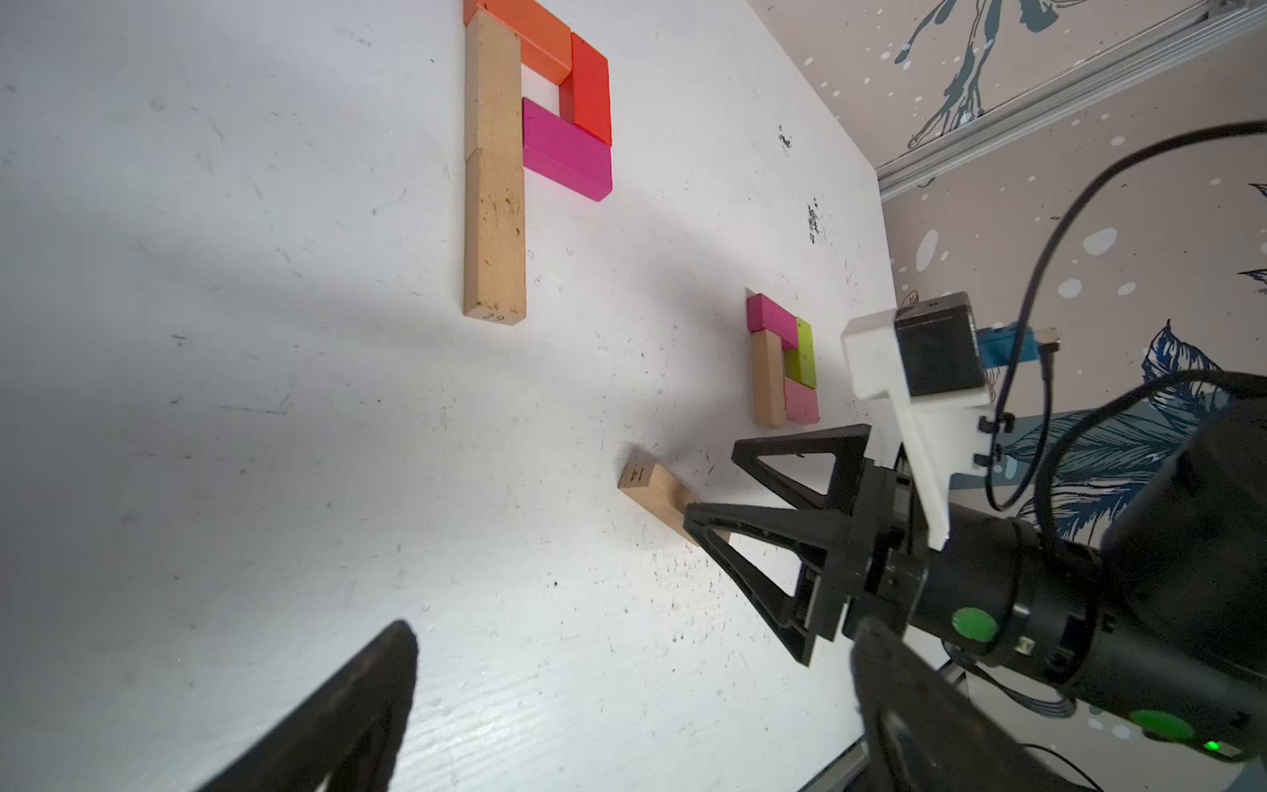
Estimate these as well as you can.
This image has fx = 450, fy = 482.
Jaw opening for the pink block located at (565, 152)?
Answer:
34 mm
Give an estimate of the overall length of the pink block located at (565, 152).
Answer:
57 mm
Compare the depth of the pink block located at (565, 152) and the lime-green block located at (798, 358); which is closer to the camera?
Answer:
The pink block
